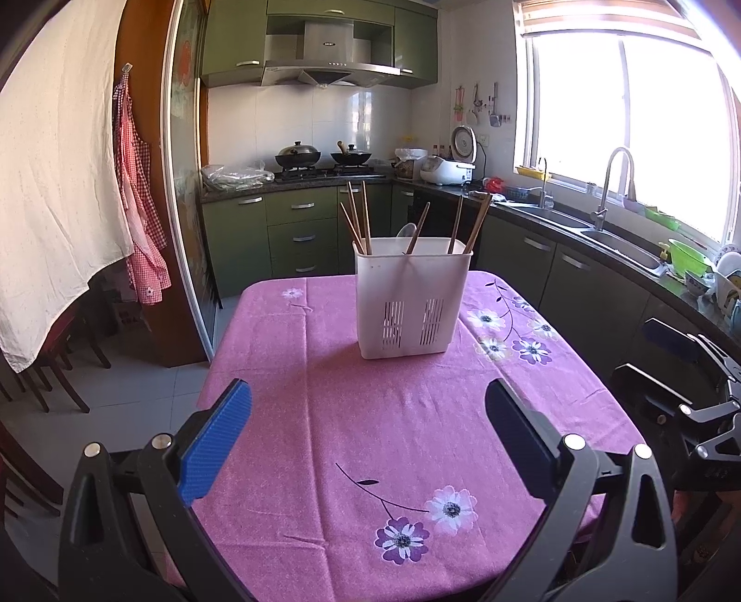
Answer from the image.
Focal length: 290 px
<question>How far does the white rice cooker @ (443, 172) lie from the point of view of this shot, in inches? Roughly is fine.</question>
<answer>Around 60 in</answer>
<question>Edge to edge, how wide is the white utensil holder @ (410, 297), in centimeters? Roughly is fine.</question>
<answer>Around 14 cm</answer>
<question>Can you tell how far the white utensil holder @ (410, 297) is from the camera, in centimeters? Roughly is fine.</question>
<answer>Around 35 cm</answer>
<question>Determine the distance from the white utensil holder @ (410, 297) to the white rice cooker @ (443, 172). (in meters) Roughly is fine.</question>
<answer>Around 1.46 m</answer>
